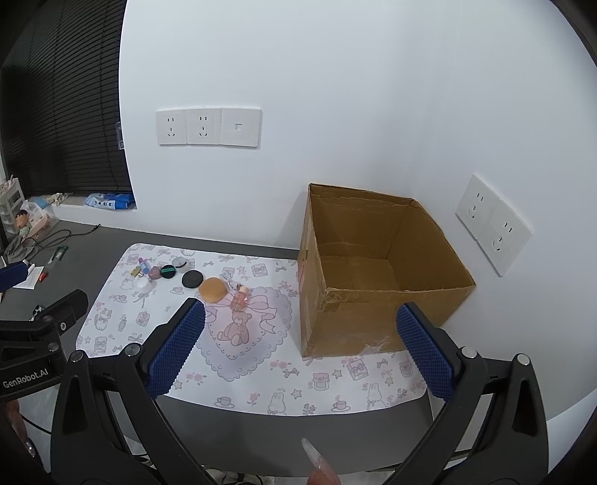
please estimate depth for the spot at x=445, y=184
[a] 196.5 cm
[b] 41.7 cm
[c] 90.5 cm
[b] 41.7 cm
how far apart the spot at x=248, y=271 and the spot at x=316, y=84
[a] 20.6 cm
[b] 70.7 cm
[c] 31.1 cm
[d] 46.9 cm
[d] 46.9 cm
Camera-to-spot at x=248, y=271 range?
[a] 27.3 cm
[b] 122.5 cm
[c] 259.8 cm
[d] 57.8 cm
[d] 57.8 cm
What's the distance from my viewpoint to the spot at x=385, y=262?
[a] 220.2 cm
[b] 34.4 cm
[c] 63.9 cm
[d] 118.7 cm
[c] 63.9 cm
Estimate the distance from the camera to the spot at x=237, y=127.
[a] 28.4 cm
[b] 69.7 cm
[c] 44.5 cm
[c] 44.5 cm
